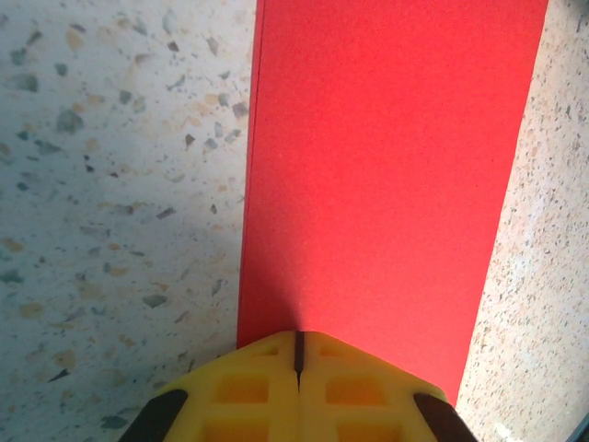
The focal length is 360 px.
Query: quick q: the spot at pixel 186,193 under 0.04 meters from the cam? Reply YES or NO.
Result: NO
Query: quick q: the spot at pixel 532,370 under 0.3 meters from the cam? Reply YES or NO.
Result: YES
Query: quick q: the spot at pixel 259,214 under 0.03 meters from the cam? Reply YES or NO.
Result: NO
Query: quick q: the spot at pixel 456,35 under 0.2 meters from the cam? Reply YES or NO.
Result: YES
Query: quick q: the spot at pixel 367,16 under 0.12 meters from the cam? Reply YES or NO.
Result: YES
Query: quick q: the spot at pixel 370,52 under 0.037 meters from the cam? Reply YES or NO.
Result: NO
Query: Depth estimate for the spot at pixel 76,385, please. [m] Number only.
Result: 0.066
